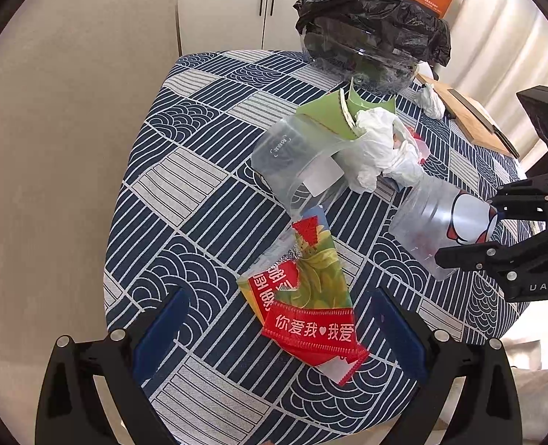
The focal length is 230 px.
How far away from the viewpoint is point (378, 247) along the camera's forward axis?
0.20 meters

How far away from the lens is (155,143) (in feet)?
0.74

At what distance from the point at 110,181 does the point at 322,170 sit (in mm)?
514

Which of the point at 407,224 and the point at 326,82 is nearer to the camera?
the point at 407,224

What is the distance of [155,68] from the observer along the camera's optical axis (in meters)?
0.65

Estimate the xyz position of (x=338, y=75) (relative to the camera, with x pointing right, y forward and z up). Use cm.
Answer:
(11.0, 31.8, 25.4)

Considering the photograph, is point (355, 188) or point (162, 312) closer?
point (162, 312)

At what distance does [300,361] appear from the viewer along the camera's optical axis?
0.15 m

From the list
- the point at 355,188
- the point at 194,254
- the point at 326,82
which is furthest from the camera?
the point at 326,82

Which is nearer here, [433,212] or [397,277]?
[433,212]

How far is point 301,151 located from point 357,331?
0.15 metres

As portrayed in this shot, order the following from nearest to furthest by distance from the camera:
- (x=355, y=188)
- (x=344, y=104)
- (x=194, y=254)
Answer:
1. (x=344, y=104)
2. (x=194, y=254)
3. (x=355, y=188)

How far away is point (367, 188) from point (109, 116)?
23.14 inches

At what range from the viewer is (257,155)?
170 mm

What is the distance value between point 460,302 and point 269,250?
0.729 ft

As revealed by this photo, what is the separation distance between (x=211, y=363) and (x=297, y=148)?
0.17m

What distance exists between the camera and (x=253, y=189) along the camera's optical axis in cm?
20.9

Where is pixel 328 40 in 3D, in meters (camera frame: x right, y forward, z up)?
(0.084, 0.263, 0.289)

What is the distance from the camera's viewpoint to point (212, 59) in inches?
13.06

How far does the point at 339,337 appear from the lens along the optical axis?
11.3 centimetres

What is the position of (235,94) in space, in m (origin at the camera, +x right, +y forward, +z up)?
(-0.054, 0.277, 0.179)

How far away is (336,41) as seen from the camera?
255mm

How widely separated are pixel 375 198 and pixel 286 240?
11.3cm
